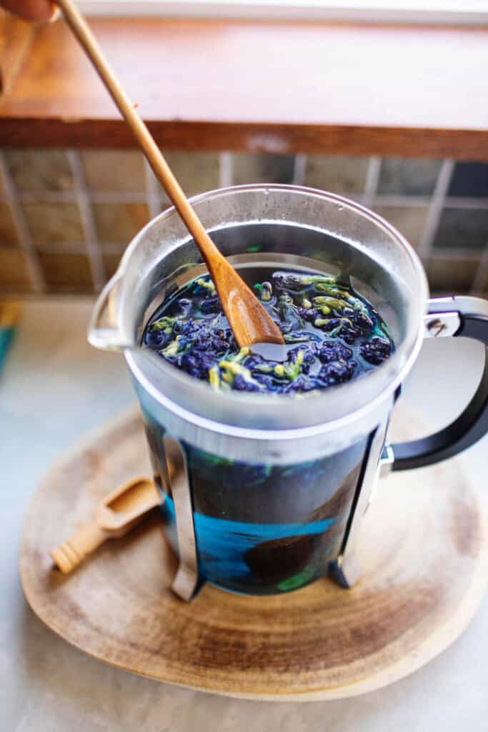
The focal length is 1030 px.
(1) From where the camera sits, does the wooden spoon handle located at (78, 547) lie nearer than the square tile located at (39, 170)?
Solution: yes
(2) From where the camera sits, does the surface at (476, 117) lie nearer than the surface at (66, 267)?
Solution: yes
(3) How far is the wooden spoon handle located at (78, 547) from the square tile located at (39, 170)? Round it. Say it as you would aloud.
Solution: twenty-five centimetres
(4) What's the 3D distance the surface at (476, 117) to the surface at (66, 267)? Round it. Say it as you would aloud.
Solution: twenty-nine centimetres
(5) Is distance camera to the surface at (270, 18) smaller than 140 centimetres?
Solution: yes
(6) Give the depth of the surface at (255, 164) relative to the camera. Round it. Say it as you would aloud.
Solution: sixty-four centimetres
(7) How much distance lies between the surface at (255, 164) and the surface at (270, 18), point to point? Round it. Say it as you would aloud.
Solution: eleven centimetres
